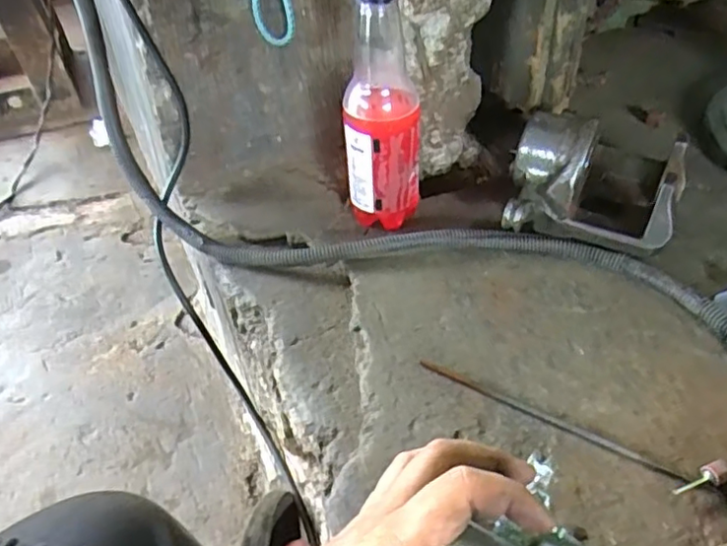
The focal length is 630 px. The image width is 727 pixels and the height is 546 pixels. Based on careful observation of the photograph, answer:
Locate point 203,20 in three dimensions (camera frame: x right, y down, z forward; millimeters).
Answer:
(-125, -197, 492)

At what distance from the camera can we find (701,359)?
413mm

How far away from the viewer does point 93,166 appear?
1.06 m

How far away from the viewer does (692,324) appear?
0.43m

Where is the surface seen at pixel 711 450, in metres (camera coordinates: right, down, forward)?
(0.199, 0.102, 0.361)

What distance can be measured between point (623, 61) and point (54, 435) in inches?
29.87

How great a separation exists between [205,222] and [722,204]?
446 millimetres

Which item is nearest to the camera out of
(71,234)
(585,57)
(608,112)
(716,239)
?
(716,239)

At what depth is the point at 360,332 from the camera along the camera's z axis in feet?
1.46

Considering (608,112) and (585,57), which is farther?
(585,57)

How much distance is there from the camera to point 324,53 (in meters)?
0.54

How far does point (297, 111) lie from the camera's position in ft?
1.87

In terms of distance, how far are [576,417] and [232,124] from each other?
36.8cm

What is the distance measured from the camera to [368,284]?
0.48 meters

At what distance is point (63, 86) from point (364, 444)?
3.660ft

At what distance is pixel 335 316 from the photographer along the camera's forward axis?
0.47m

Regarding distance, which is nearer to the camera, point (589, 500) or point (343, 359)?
point (589, 500)

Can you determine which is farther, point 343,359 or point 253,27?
point 253,27

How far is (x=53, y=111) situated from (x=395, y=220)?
0.95 m

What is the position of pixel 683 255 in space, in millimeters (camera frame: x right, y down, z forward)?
(245, -13, 483)

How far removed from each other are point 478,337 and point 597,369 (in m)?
0.08

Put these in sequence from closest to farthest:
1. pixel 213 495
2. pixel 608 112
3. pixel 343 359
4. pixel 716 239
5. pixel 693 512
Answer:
pixel 693 512
pixel 343 359
pixel 716 239
pixel 213 495
pixel 608 112

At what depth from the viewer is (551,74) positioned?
553 mm
